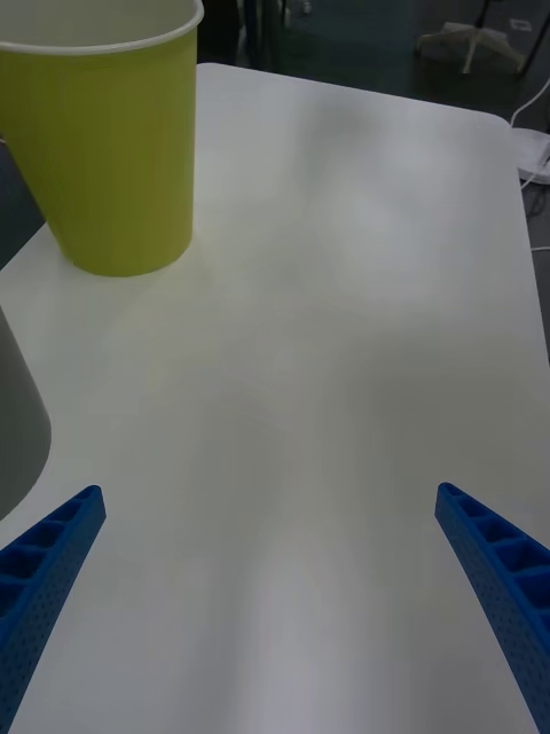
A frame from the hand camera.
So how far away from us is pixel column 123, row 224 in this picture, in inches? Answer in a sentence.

Measured from the camera, pixel column 123, row 224 is 17.7 in away.

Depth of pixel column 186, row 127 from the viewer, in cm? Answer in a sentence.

From the lens, pixel column 186, row 127 is about 42.2 cm away.

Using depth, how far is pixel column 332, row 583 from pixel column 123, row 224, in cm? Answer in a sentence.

Measured in 3D, the distance from pixel column 332, row 583 to pixel column 123, row 224 is 37.9 cm.

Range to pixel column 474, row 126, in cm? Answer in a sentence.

The camera sees pixel column 474, row 126 at a depth of 79.2 cm.

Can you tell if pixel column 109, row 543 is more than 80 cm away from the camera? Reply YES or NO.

NO

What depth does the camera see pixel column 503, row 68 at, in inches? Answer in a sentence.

The estimated depth of pixel column 503, row 68 from the camera is 119.1 in.

